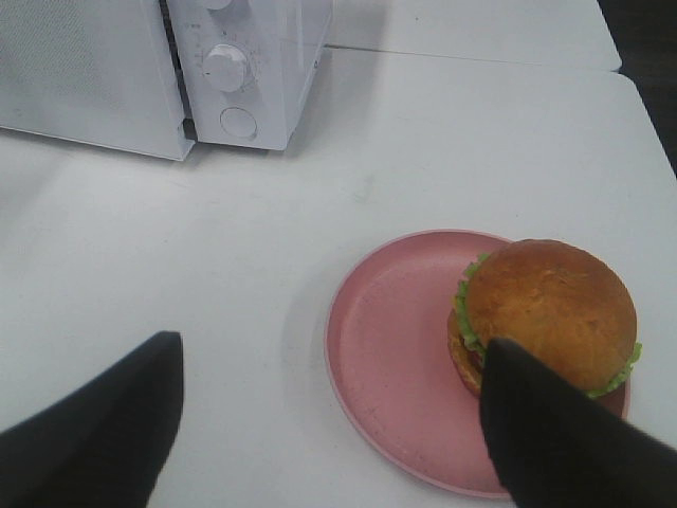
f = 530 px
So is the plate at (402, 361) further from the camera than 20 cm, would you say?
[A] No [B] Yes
B
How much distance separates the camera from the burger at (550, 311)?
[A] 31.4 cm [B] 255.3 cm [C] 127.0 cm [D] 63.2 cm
A
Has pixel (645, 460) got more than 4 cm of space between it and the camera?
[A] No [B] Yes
B
